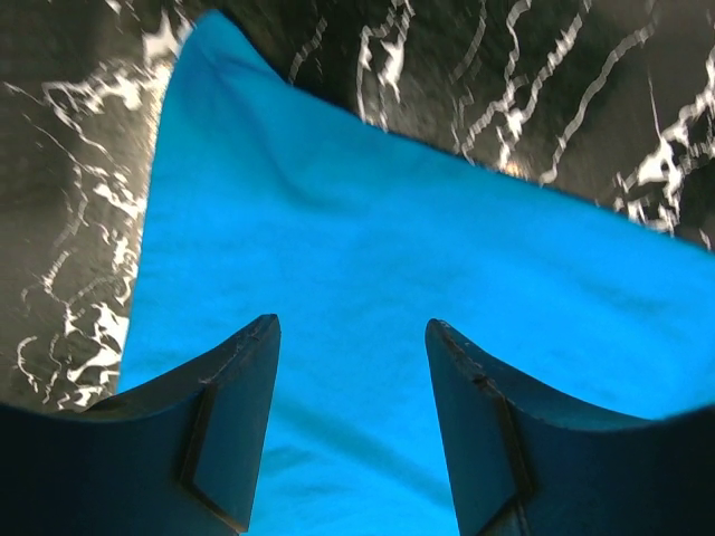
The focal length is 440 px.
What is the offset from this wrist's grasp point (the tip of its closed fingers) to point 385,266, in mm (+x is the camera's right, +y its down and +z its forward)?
(16, -22, 85)

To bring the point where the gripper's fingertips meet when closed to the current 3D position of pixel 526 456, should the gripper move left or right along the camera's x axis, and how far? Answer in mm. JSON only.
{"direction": "right", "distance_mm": 28}

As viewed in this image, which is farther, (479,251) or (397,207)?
(479,251)

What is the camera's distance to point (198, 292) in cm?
22.4

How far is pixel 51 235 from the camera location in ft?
0.658

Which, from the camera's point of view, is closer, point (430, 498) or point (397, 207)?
point (397, 207)

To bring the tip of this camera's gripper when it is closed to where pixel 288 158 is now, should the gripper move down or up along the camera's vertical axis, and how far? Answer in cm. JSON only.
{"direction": "up", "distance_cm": 7.1}

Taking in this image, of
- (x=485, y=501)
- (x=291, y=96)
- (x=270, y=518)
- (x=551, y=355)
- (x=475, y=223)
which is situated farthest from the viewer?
(x=270, y=518)

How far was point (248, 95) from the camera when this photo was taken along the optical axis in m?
0.178

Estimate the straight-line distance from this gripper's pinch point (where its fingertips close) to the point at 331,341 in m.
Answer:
0.110

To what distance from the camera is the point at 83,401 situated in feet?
0.830

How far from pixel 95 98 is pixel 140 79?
0.066 ft

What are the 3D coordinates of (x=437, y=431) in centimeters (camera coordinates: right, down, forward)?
(5.6, 11.5, 31.4)

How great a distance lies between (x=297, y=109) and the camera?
185mm

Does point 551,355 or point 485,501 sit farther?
point 551,355

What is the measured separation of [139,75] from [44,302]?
126mm

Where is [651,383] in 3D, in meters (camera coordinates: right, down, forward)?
(0.217, 0.083, 0.319)

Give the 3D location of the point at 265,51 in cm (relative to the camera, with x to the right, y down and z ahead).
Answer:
(-3.8, -8.9, 17.5)

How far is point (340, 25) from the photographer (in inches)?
6.86

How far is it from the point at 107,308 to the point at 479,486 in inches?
8.15

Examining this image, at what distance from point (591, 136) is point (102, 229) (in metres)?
0.241

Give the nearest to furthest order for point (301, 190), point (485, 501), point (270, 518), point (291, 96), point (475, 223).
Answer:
point (485, 501) < point (291, 96) < point (301, 190) < point (475, 223) < point (270, 518)

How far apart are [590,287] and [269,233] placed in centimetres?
19.4

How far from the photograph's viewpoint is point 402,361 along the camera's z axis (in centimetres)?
27.3

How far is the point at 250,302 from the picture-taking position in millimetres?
233

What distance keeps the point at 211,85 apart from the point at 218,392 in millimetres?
136

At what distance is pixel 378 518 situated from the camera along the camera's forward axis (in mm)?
356
